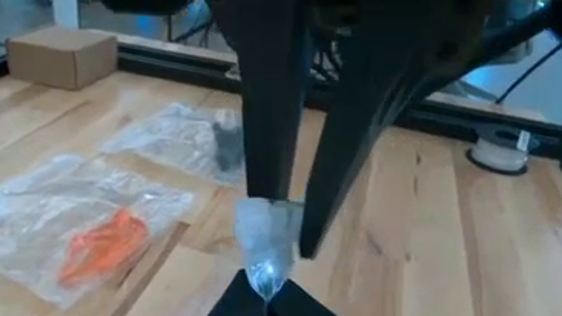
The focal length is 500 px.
Query: Need depth of the surface at (398, 11) from the camera. In millimeters, please. Reply in plain English.
Result: Somewhere near 121 mm.
Query: Let me check the distance from the surface at (234, 111) to the surface at (398, 11). In millimeters, please. Reply in plain English.
Result: approx 496 mm
Query: Which is farther from the spot the photo was taken from, the surface at (271, 198) or the surface at (114, 207)? Reply in plain English.
Result: The surface at (114, 207) lies farther out.
Query: At what distance from the camera does the surface at (234, 111) appear (millimeters)? Reply in plain English.
Result: 609 mm from the camera.
Query: How far from the camera would you say the surface at (438, 34) is (millimeters)? Reply in plain English.
Result: About 132 mm.
